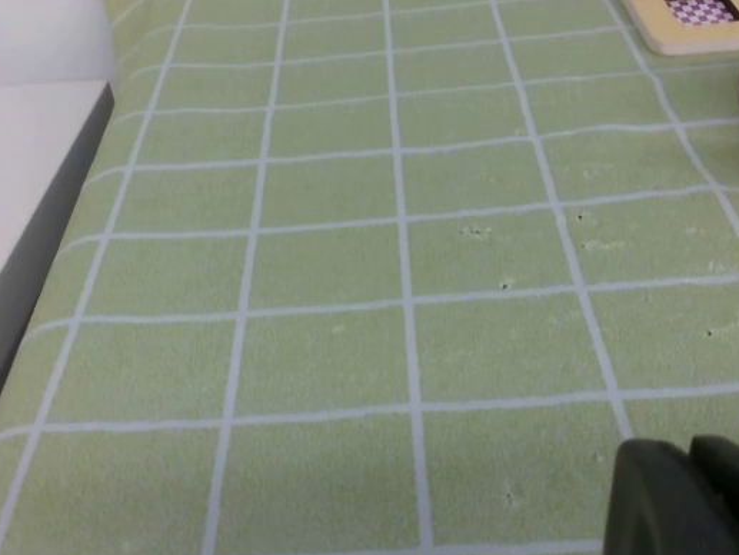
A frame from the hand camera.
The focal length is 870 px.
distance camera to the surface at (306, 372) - 9 in.
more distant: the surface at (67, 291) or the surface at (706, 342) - The surface at (67, 291).
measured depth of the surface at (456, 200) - 11 in.
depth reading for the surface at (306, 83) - 14 in.
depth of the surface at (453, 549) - 7 in.
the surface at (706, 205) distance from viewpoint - 11 in.
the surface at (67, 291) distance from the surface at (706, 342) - 7 in.
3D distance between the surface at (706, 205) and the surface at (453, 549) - 6 in.
